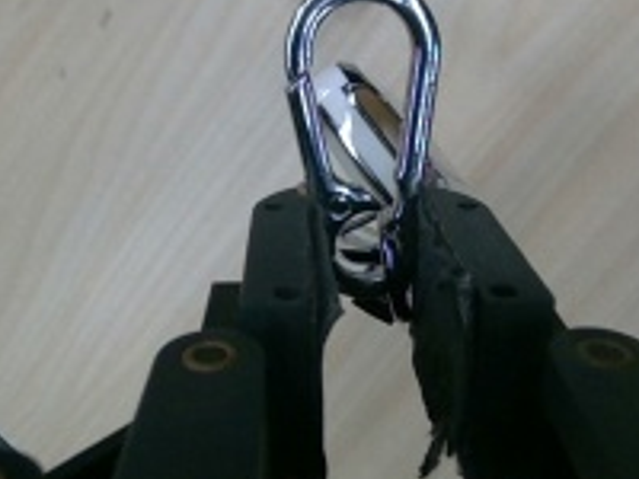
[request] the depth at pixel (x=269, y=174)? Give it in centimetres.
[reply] Somewhere near 30.9cm.
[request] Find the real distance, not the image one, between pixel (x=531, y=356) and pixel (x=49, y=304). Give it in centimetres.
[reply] roughly 29.6cm
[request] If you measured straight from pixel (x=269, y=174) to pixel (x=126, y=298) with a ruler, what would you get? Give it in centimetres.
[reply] Somewhere around 9.0cm.
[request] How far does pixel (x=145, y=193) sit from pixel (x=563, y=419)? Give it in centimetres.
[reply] About 27.5cm.
